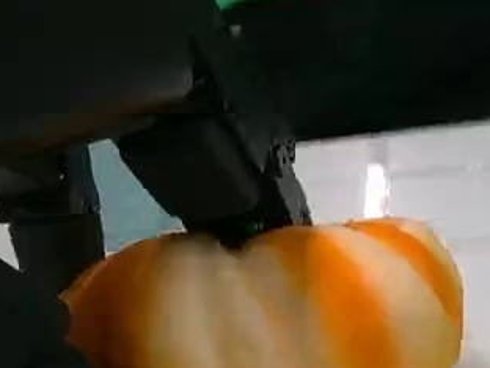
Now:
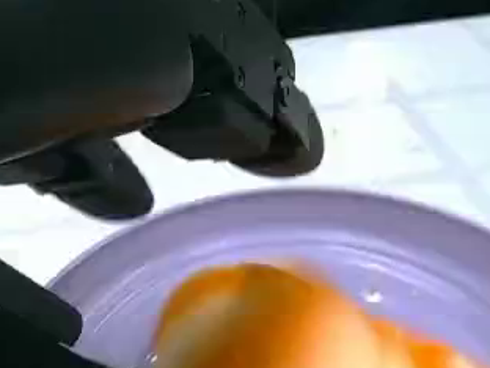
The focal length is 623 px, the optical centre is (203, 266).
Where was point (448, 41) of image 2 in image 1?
out of view
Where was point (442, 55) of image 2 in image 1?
out of view
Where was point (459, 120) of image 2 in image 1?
out of view
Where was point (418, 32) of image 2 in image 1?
out of view
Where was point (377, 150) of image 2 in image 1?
out of view
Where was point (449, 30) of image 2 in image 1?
out of view
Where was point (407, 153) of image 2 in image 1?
out of view
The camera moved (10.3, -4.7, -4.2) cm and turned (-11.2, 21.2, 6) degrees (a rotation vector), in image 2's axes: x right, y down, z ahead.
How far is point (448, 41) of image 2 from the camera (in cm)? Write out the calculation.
In image 1: out of view, so can't triangulate
Depth by eye ≈ 44.8 cm
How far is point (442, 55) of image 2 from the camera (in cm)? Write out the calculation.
In image 1: out of view, so can't triangulate
Depth by eye ≈ 42.9 cm
